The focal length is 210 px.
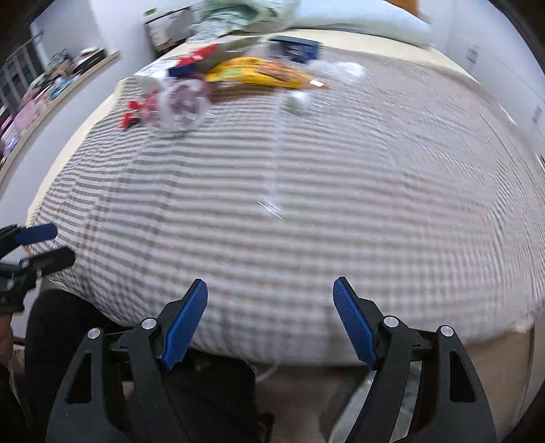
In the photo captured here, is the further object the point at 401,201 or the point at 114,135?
the point at 114,135

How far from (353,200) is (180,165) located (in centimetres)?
18.6

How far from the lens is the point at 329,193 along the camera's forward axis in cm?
18.4

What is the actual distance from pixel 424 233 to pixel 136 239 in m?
0.279

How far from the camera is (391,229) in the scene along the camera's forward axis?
0.162 m

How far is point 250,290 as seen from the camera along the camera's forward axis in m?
0.152

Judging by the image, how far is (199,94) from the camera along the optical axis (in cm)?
22.0

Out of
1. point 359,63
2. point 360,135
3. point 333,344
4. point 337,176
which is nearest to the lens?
point 333,344

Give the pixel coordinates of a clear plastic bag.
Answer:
[180,102]

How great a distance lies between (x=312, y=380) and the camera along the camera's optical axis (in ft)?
1.481

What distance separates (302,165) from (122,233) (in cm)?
20.4

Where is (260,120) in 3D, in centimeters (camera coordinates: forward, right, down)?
(24.2, -1.4, -13.2)

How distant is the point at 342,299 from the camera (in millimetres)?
97

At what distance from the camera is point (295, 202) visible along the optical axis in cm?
18.2

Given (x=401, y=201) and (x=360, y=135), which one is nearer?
(x=401, y=201)

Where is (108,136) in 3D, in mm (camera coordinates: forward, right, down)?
(311, -340, -187)

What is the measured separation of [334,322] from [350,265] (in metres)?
0.046

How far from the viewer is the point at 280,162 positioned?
0.204m
